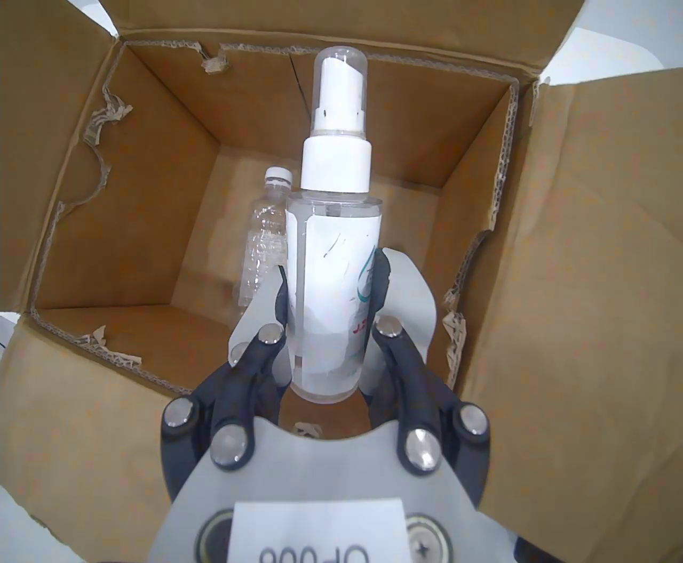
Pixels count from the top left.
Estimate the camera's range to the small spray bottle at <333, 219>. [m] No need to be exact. 0.08 metres
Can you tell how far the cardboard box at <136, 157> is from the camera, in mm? 227 millimetres
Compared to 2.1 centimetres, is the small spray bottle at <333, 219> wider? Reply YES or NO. YES
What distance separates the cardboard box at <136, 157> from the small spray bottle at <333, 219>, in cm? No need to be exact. 24 centimetres
